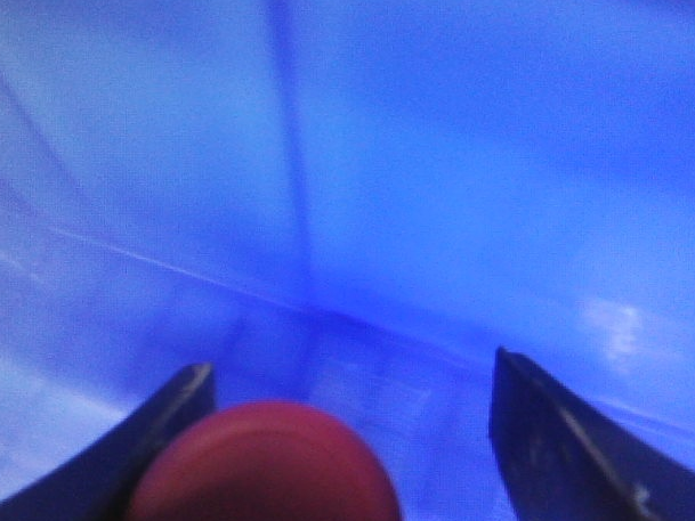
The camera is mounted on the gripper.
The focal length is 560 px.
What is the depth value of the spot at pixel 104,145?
121 mm, roughly.
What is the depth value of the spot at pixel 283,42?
79 mm, roughly.
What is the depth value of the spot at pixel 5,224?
175 mm, roughly.
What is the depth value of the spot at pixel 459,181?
92 mm, roughly.
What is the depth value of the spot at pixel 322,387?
159 mm, roughly.
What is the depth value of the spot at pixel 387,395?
159 mm, roughly.
